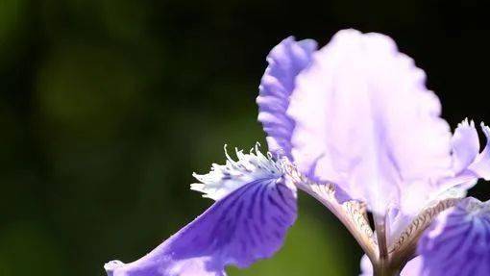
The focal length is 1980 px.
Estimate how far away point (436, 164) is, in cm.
36.8
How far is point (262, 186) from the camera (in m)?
0.388
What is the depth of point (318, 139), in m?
0.365
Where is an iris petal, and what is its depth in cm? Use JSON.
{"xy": [215, 240], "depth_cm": 37.7}
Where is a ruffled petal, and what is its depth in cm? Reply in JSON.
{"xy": [371, 125], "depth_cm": 36.2}
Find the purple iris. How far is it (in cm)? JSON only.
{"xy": [387, 194], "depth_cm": 37.1}
